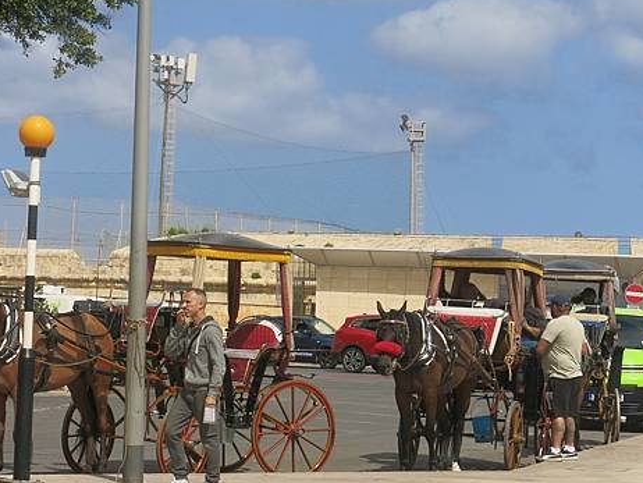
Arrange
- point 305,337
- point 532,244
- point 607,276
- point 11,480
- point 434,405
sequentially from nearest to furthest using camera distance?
point 11,480
point 434,405
point 607,276
point 305,337
point 532,244

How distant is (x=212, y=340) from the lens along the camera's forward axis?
1433 cm

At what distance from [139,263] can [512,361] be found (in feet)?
22.0

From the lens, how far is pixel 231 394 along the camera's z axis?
665 inches

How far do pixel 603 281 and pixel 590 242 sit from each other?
36845mm

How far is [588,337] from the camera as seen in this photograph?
22.8 meters

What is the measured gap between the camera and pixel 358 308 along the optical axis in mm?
62556

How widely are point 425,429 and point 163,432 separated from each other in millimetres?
4307

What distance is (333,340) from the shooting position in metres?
54.6

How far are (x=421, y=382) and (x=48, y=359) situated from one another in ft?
13.6

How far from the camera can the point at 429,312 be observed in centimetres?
2024

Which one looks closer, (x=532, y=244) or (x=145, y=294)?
(x=145, y=294)

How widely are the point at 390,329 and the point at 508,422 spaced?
209cm

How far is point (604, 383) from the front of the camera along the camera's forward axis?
75.4ft

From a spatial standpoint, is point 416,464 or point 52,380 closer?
point 52,380

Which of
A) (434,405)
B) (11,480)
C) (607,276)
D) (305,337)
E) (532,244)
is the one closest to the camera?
(11,480)

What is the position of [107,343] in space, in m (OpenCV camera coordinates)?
(-2.26, 1.08, 17.53)

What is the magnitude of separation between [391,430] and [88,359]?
33.2ft

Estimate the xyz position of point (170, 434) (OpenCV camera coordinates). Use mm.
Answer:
(-1317, 1688, 14435)

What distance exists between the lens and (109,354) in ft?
57.4

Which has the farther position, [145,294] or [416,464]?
[416,464]

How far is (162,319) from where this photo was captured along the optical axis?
1782cm

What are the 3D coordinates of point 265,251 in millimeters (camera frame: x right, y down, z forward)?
(-616, 106, 18087)
